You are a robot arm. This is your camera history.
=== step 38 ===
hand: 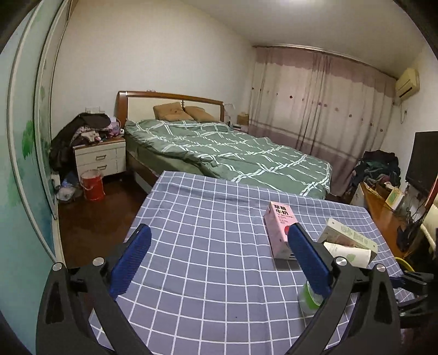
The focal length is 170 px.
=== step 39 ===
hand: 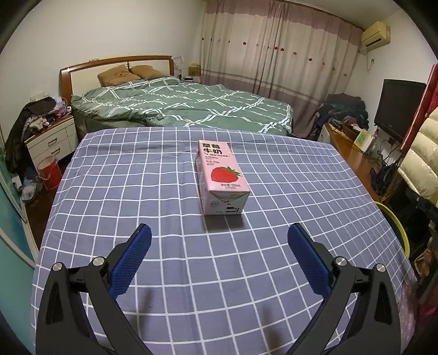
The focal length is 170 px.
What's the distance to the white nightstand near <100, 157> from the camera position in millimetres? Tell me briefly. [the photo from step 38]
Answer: The white nightstand near <100, 157> sits about 1404 mm away.
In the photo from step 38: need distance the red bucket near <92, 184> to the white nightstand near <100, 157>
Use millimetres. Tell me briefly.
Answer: Somewhere around 326 mm.
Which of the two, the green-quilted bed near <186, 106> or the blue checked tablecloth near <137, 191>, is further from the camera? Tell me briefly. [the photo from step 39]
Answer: The green-quilted bed, by depth.
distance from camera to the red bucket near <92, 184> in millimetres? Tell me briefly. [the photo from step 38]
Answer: Around 1235 mm.
